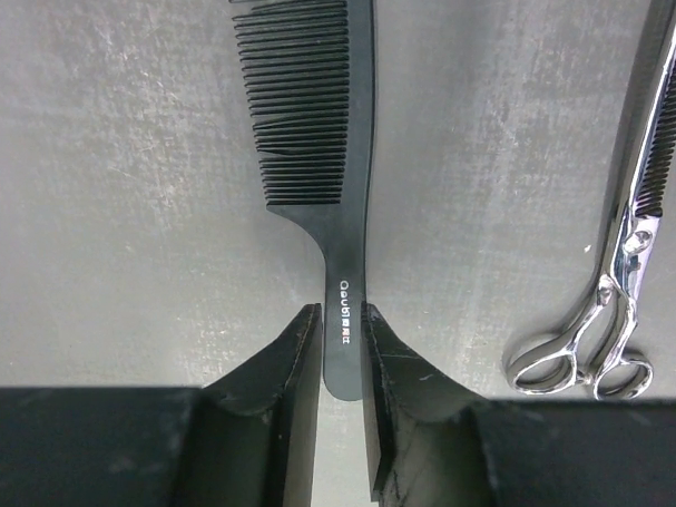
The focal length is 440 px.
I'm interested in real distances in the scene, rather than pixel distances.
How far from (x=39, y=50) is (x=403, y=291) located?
0.437ft

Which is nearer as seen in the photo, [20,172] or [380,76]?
[380,76]

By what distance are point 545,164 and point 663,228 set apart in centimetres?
4.8

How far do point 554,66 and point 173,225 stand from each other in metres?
0.125

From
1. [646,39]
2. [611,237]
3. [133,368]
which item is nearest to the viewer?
[646,39]

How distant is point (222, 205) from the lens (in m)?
0.143

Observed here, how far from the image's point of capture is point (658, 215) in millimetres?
132

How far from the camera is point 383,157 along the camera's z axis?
0.132 m

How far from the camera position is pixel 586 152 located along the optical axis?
128 mm

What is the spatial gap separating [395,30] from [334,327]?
10.3 cm

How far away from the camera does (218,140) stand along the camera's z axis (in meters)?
0.131

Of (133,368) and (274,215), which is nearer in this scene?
(274,215)

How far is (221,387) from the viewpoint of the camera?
7.9 centimetres

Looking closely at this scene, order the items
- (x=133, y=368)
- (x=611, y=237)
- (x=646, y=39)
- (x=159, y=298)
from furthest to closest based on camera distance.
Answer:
1. (x=133, y=368)
2. (x=159, y=298)
3. (x=611, y=237)
4. (x=646, y=39)

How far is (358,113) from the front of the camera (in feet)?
0.405

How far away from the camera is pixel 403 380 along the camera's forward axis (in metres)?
0.083

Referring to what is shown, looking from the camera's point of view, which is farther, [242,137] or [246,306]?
[246,306]

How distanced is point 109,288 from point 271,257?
0.066m

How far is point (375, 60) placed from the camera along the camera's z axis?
4.60 inches

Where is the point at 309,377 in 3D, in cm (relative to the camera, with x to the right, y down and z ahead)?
(-0.6, 2.7, 9.4)

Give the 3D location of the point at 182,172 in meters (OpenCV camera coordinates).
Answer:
(-0.049, -0.026, 0.137)

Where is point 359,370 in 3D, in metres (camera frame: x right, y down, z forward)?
(0.009, 0.048, 0.180)

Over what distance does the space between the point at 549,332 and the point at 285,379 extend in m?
0.122
